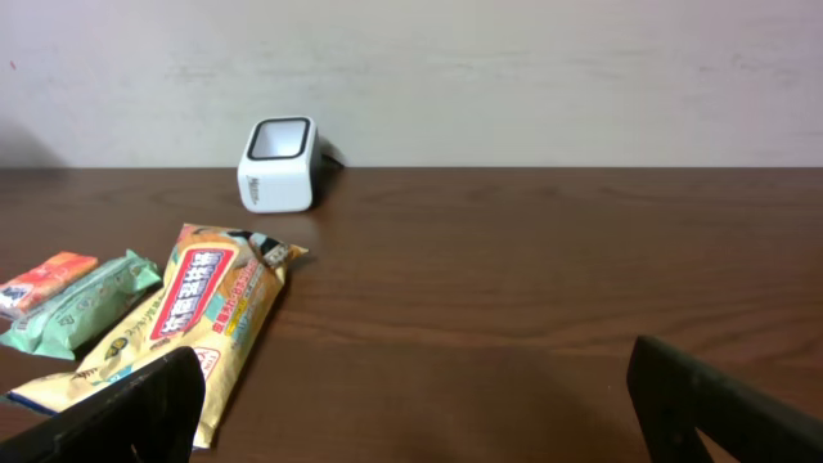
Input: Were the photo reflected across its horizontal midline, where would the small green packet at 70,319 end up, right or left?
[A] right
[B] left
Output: B
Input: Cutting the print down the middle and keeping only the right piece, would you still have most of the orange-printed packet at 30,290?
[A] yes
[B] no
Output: B
